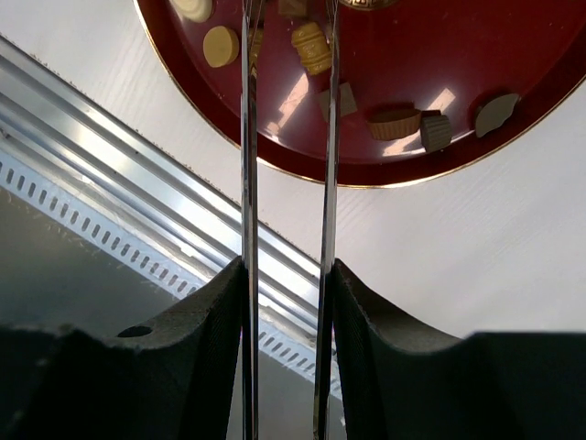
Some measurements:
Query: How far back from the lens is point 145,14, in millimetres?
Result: That's 229 mm.
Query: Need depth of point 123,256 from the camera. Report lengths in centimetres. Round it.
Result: About 36 cm from the camera.
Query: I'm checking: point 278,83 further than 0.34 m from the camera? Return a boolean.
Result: False
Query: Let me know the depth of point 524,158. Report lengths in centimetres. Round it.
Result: That's 26 cm.
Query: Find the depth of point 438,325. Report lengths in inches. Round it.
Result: Roughly 14 in.
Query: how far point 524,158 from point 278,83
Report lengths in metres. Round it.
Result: About 0.19 m.
